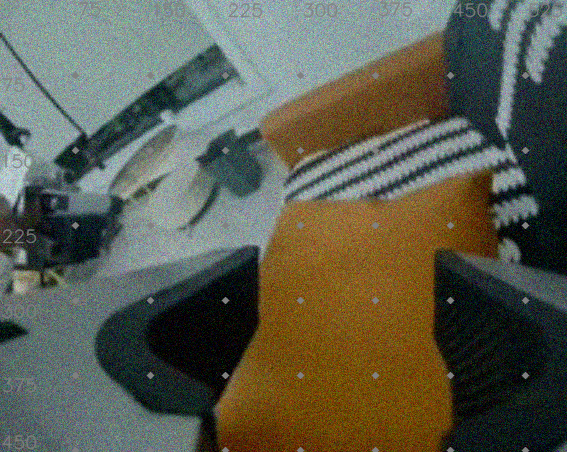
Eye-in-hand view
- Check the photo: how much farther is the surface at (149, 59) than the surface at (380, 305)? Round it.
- 113 cm
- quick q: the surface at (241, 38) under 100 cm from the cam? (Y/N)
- N
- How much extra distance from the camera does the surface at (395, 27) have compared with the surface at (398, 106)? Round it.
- 43 cm
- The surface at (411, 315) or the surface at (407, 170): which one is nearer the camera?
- the surface at (411, 315)
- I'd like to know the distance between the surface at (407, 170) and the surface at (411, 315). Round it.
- 34 cm
